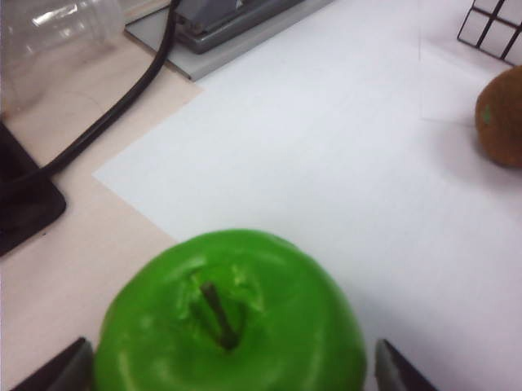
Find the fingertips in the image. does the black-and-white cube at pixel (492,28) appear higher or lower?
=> higher
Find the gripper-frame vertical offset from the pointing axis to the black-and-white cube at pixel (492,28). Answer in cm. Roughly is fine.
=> up 6 cm
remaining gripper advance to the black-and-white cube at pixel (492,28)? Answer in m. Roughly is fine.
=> 0.22 m
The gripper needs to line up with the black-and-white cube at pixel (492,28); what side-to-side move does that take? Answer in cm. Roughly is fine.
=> right 16 cm
